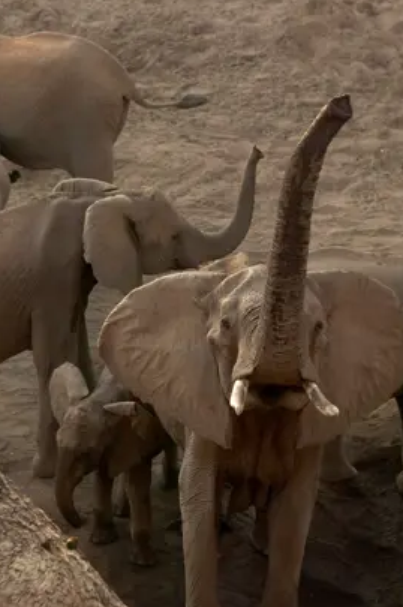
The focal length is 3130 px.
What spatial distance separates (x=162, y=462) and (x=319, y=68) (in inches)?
367

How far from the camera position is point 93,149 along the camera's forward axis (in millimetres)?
15853

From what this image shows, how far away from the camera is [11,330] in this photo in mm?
12143

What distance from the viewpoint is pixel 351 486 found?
12174 millimetres

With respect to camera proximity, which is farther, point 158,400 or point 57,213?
point 57,213

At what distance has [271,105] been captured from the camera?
20.8m

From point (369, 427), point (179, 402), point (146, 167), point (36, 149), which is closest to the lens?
point (179, 402)

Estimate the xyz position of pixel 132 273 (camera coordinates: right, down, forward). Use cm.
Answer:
(-26, -11, 1176)

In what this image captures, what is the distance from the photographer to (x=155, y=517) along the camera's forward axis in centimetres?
1149

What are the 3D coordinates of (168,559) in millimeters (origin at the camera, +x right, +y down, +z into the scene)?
(-115, 893, 10941)

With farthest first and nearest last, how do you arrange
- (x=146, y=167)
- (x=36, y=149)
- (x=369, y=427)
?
1. (x=146, y=167)
2. (x=36, y=149)
3. (x=369, y=427)

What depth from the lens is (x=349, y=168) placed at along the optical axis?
1907 cm

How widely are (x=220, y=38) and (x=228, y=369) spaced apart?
43.5 ft

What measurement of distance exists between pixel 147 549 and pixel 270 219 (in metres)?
6.68

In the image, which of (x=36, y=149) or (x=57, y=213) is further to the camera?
(x=36, y=149)

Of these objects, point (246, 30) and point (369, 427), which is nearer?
point (369, 427)

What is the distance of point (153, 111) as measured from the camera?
2120cm

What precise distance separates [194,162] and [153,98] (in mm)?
1593

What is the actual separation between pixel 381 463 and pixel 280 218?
5352 millimetres

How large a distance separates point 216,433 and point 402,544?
240 cm

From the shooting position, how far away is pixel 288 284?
782 centimetres

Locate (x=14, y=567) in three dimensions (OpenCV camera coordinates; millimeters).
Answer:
(-416, 586, 6972)

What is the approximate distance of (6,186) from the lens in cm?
1425
